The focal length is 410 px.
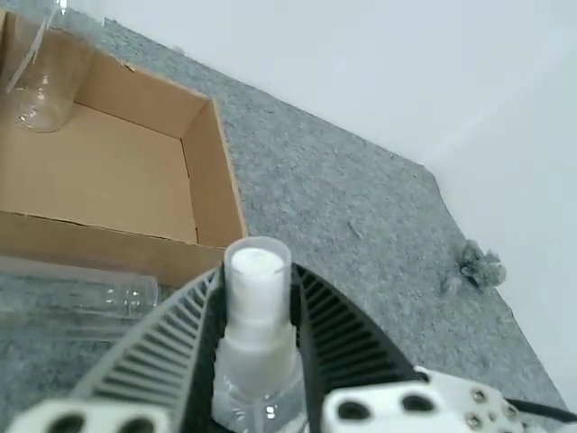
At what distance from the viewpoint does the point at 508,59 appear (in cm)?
70.9

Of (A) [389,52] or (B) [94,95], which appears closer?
(B) [94,95]

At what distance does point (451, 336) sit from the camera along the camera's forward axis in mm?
543

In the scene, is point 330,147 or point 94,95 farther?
point 330,147

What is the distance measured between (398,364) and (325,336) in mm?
19

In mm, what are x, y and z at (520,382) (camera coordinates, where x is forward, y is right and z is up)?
(578, 330, -230)

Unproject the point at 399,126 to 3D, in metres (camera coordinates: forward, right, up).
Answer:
(0.786, 0.216, 0.181)

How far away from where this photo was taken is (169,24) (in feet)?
1.748

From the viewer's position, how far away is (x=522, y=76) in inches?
29.42

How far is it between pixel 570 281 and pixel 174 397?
75.9cm

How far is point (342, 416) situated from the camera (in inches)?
2.91

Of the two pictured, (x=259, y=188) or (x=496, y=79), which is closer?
(x=259, y=188)

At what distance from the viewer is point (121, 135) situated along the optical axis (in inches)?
15.97

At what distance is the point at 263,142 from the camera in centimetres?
55.7

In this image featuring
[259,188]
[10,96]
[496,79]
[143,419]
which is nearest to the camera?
[143,419]

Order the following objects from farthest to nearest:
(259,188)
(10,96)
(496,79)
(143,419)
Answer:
(496,79)
(259,188)
(10,96)
(143,419)

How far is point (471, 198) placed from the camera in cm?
80.6

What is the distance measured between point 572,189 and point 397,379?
74.8cm

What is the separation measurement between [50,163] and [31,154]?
0.050 feet

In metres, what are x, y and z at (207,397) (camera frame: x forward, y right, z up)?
(0.094, -0.018, -0.041)

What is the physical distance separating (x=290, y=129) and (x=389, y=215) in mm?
206

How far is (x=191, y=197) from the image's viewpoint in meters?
0.412

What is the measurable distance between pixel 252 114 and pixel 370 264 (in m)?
0.268
